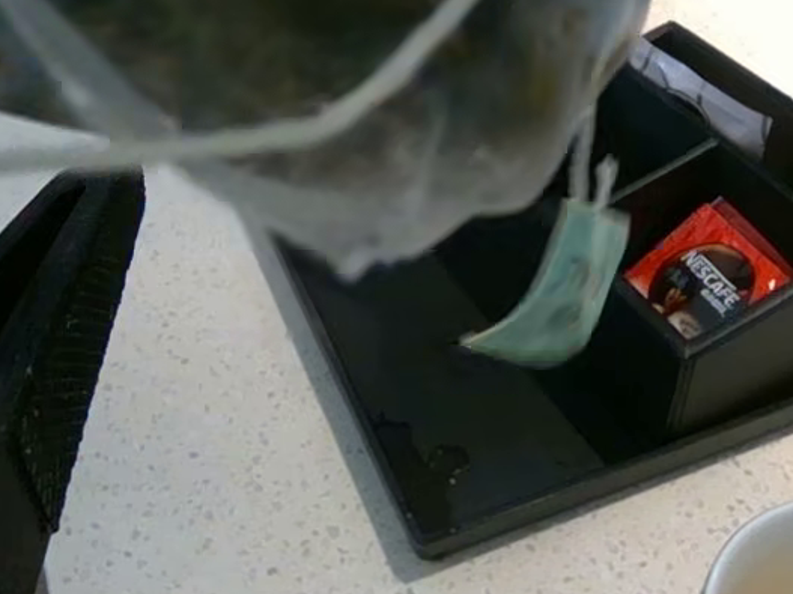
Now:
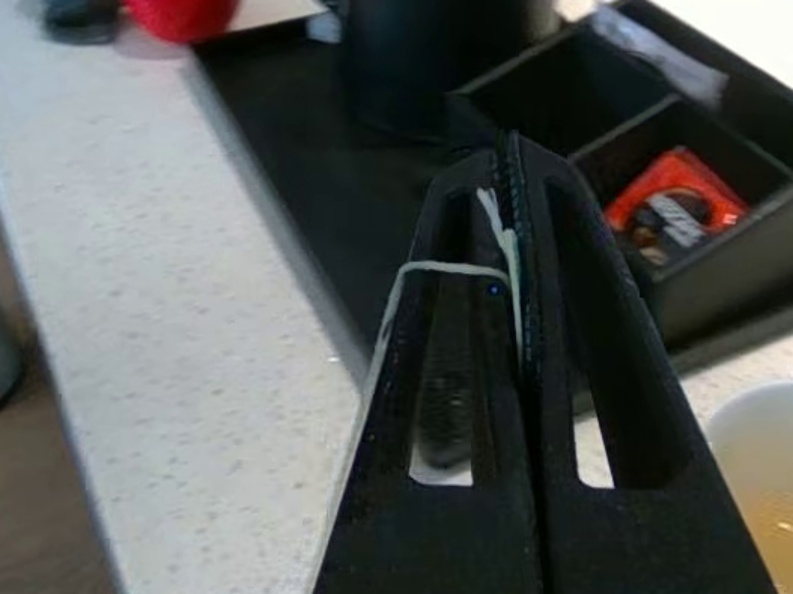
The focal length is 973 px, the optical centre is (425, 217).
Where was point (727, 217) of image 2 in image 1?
[770, 282]
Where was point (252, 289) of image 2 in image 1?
[240, 338]
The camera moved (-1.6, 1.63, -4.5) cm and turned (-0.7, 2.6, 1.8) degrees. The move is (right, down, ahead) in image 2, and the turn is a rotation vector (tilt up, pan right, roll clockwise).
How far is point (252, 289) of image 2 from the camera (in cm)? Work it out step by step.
Match in image 1: (240, 338)
Lens distortion: small
Without the rotation = (240, 338) rotated by (0.7, -2.6, -1.8) degrees = (198, 334)
Disparity in x = 198 - 252 = -54 px
Pixels from centre = 198 - 425 = -227 px
Depth = (focal length · move right - pixels from centre · move ahead) / disparity = (973 · (-1.6) - (-227) · (-4.5)) / (-54) = (-1556.8 - 1021.5) / (-54) = -2578.3 / (-54) = 47.7 cm
